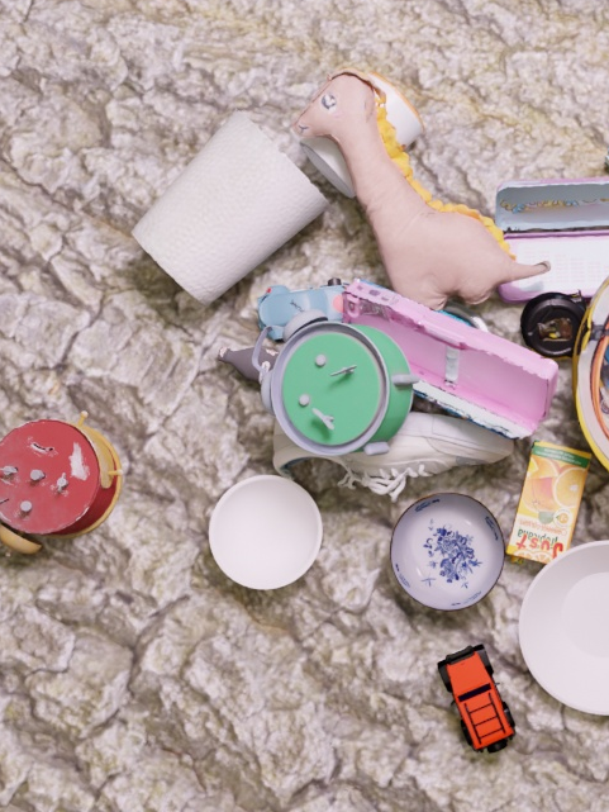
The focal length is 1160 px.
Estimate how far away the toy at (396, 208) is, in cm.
114.7
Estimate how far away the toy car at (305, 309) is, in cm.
119.9
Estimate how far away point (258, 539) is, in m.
1.13
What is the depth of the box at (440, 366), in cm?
112.3
